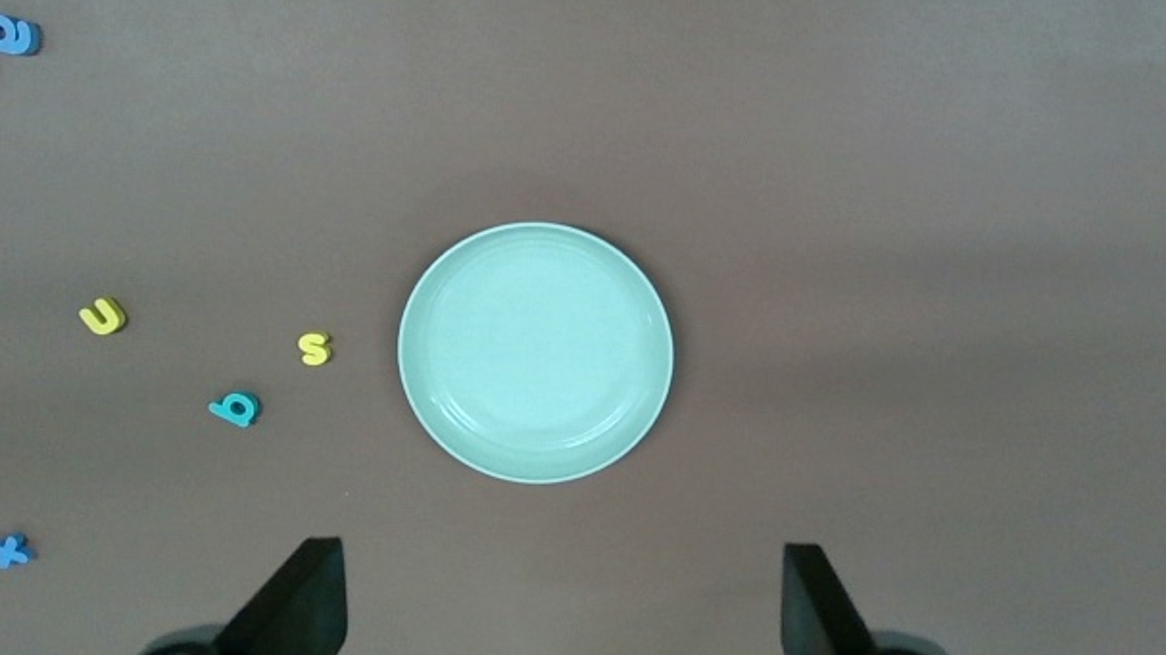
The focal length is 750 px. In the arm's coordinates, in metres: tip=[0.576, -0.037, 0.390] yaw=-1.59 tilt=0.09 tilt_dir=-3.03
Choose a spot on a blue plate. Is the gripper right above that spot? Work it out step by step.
Blue plate: at (534, 348)
Spot straight below the gripper: (592, 264)
Gap right in the picture ~ -0.044 m
Gap up in the picture ~ -0.064 m
Picture right, in the arm's axes = (cos(yaw), sin(yaw)) = (cos(-1.59), sin(-1.59)) = (-0.019, -1.000)
Picture up, in the arm's axes = (-sin(yaw), cos(yaw)) = (1.000, -0.019)
Move = gap right * picture right + gap up * picture up = -0.044 * (-0.019, -1.000) + (-0.064) * (1.000, -0.019) = (-0.063, 0.045) m
New position = tip + move = (0.576, -0.037) + (-0.063, 0.045) = (0.513, 0.008) m
Length of the move = sqrt((-0.063)**2 + 0.045**2) = 0.077 m
Lined up (within 0.02 m)? 0.077 >= 0.02, so no
